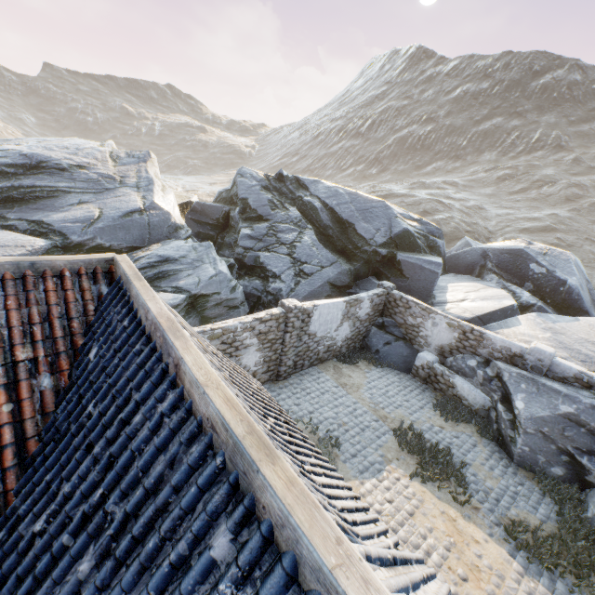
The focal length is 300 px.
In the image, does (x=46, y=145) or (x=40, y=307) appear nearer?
(x=40, y=307)

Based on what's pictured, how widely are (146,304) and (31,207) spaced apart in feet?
54.5

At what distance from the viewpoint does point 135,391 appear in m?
2.78

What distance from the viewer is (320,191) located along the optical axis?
61.6 feet

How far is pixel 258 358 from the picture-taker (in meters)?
10.6

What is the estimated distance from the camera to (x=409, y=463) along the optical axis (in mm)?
9102

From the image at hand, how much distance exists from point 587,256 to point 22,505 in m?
45.0

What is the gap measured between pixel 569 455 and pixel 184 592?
12218 millimetres

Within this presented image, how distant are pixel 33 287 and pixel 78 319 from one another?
0.63 m

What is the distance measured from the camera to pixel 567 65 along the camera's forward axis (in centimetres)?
6850

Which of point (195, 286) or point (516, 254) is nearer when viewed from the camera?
point (195, 286)

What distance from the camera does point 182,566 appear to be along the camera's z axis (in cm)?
174

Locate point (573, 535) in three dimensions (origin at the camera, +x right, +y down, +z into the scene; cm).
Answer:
(699, 602, 754)

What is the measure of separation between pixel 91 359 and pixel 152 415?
1.56m

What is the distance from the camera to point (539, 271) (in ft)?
57.6

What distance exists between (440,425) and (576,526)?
3942 millimetres

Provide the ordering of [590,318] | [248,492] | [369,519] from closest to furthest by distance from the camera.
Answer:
[248,492] → [369,519] → [590,318]

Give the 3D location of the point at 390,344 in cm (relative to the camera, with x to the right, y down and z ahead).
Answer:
(438, 222, 1408)

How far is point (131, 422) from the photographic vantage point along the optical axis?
2617mm

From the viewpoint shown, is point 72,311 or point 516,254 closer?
point 72,311

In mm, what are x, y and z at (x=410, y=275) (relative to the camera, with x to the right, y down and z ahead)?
(6060, -1172, 15961)

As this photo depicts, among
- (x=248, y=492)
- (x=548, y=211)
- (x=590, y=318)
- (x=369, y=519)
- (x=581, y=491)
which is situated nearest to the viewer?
(x=248, y=492)

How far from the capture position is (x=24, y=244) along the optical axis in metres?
11.8
